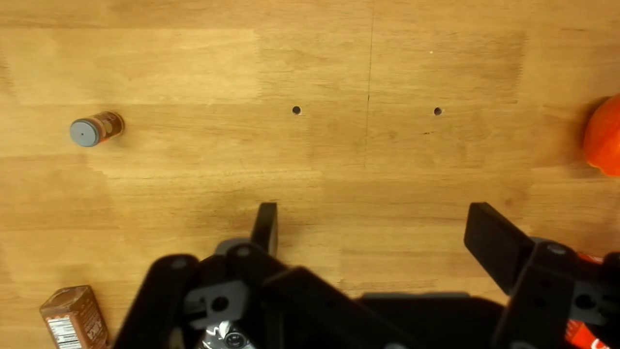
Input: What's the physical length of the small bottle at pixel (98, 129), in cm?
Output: Best guess, 5.7 centimetres.
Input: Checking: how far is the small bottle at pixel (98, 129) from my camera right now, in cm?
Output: The camera is 34.9 centimetres from the small bottle at pixel (98, 129).
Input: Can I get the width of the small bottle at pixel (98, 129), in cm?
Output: About 2.8 centimetres, judging by the image.
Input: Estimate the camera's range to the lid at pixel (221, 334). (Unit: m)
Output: It's roughly 0.399 metres from the lens.
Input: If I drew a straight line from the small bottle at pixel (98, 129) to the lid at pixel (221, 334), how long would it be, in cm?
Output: I'd say 25.4 centimetres.
